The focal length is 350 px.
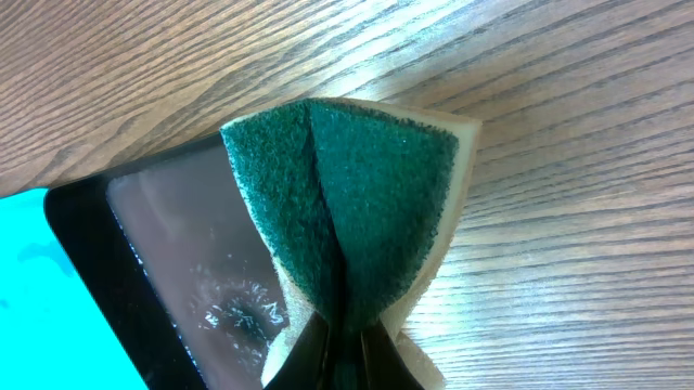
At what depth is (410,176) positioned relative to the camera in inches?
3.15

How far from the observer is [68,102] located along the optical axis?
0.236 m

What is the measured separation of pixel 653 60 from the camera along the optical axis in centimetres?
14.2

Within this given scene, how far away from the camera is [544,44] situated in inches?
5.92

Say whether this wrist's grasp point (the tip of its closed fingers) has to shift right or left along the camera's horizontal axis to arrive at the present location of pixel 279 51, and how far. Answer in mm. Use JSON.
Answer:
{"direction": "left", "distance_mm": 34}

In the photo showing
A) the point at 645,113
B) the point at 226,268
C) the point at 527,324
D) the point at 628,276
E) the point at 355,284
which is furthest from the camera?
the point at 226,268

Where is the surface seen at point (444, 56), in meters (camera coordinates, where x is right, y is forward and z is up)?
(0.047, 0.163, 0.064)

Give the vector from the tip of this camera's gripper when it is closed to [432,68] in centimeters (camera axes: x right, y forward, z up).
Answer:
(4.2, 7.2, 9.4)

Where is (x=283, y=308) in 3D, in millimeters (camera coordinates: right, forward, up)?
(-42, 245, -80)

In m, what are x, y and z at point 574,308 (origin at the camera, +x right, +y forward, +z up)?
(0.125, 0.189, -0.062)

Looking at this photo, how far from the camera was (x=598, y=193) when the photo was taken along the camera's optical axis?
165 mm

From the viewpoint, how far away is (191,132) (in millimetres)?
218

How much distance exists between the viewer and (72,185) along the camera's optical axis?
0.218 metres

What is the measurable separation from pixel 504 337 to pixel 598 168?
11.0 centimetres

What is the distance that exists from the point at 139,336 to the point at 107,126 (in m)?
0.152

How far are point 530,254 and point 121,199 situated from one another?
266mm

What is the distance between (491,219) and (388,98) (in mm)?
83

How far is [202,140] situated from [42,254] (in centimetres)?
21.5

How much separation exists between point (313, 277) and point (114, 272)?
9.10 inches

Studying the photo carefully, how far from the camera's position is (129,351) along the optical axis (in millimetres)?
249

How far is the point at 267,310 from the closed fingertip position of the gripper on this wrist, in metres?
0.171

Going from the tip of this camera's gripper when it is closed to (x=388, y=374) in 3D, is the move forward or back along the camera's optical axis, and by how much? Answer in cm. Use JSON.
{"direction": "back", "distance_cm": 3.6}

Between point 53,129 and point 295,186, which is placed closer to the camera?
point 295,186

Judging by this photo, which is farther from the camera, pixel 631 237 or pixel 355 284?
pixel 631 237

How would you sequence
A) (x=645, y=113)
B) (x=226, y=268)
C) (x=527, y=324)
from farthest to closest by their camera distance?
(x=226, y=268), (x=527, y=324), (x=645, y=113)

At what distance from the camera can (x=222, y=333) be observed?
0.892ft
